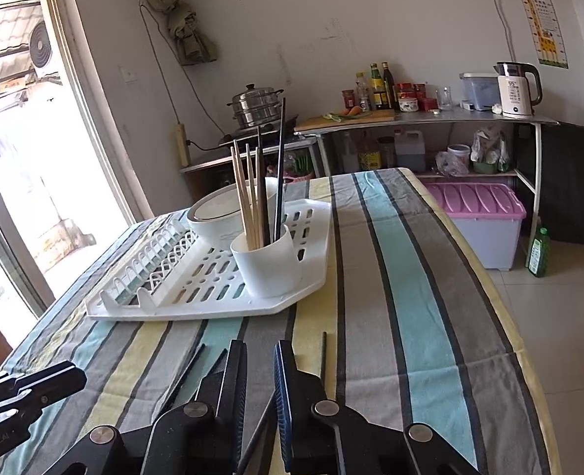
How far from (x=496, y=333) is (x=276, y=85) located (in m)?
1.69

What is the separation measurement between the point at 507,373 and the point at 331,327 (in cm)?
17.3

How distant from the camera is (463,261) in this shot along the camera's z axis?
316 mm

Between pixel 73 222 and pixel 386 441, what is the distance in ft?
12.14

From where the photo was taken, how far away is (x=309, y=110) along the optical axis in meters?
1.61

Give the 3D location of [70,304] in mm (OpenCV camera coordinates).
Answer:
(-417, 118, 455)

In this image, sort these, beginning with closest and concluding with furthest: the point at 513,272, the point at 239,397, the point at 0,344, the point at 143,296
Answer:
the point at 239,397, the point at 143,296, the point at 0,344, the point at 513,272

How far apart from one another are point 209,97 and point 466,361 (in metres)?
1.91

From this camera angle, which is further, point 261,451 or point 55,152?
point 55,152

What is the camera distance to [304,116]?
1631 mm

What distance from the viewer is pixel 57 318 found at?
1.377ft

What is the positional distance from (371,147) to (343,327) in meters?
1.37

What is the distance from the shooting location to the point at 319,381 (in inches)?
3.59

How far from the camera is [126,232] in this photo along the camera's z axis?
0.73 metres

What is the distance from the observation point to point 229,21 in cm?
143.5

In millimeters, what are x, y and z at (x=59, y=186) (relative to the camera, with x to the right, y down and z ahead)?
(-2416, -624, 2502)

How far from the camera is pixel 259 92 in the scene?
1359 mm

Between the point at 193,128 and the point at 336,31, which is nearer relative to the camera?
the point at 336,31

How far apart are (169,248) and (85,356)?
26.4cm

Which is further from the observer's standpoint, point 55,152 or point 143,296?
point 55,152

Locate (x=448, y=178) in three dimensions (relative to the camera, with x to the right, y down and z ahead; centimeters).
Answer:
(80.9, -31.7, 140.0)

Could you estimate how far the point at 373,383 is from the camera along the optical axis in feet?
0.70

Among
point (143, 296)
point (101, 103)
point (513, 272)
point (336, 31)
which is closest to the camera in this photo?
point (143, 296)
